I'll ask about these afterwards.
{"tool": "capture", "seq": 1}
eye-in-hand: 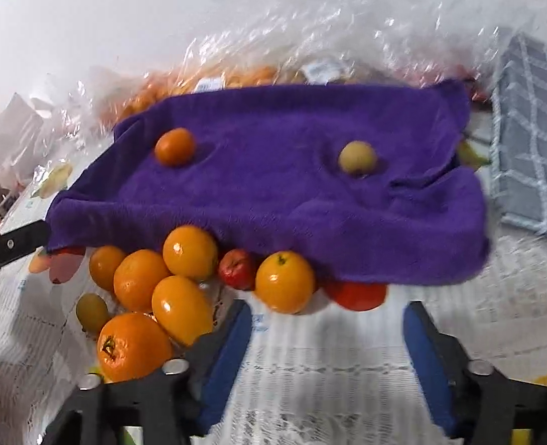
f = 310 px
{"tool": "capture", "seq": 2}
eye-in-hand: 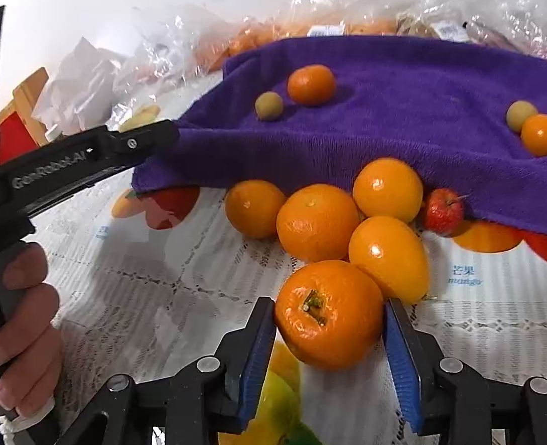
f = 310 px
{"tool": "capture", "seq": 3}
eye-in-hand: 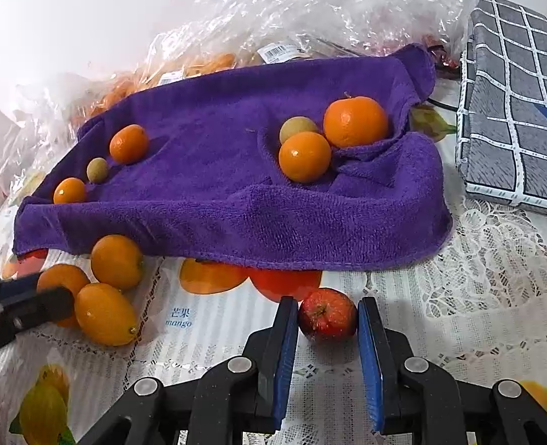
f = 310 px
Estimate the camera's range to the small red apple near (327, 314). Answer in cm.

Roughly 10.9 cm.

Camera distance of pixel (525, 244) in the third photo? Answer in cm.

Roughly 12.2 cm.

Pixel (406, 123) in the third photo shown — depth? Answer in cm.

Roughly 17.0 cm.

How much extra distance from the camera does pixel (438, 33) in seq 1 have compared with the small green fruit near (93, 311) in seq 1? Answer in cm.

Roughly 8.4 cm.

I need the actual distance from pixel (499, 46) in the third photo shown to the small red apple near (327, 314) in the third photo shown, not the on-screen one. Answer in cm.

Roughly 28.7 cm.

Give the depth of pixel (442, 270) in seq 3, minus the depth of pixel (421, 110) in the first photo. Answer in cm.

-12.7 cm.

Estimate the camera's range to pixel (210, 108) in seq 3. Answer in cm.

Roughly 31.7 cm.

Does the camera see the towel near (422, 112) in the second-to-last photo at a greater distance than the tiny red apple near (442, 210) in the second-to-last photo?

Yes.

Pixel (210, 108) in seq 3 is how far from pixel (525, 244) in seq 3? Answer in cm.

Roughly 31.2 cm.

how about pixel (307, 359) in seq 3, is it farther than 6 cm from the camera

Yes.

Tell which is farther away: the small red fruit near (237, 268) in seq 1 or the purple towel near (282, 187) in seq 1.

The purple towel.

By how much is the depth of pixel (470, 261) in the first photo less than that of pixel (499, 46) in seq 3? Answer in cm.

5.2 cm.

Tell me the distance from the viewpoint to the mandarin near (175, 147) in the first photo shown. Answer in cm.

Roughly 27.8 cm.

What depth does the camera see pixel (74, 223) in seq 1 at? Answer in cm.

Roughly 23.4 cm.

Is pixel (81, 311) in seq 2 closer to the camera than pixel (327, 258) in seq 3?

No.

